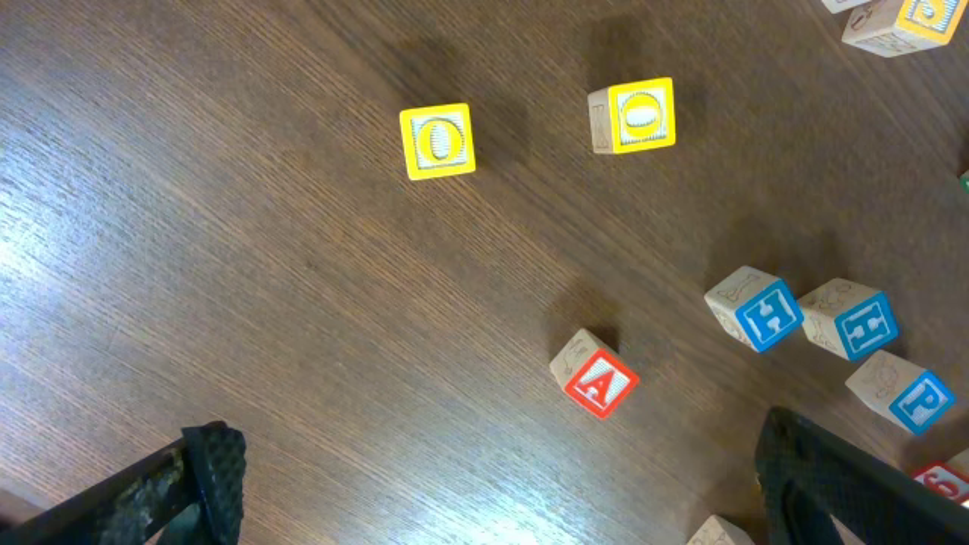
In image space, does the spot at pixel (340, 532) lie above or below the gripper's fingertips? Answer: below
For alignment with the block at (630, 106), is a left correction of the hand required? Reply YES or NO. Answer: NO
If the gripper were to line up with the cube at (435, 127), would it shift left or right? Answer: left
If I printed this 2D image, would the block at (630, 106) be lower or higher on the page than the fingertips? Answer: higher
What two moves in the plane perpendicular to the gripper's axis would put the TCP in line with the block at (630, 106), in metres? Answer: right by 0.066 m, up by 0.043 m
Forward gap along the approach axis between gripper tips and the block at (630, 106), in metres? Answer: about 0.161 m
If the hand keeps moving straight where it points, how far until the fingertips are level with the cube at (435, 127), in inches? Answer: about 5.9 in
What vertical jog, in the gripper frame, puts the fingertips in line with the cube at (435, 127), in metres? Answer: up by 0.035 m
